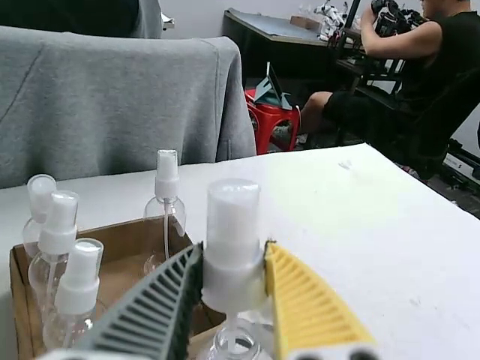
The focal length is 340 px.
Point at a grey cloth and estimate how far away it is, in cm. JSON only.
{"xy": [91, 104], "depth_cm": 46.7}
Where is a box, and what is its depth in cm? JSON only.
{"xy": [125, 241], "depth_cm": 38.3}
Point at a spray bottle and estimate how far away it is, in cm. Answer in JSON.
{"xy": [47, 266], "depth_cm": 26.3}
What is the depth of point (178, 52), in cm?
49.5
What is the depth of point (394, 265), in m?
0.458
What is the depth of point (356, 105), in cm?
181.0
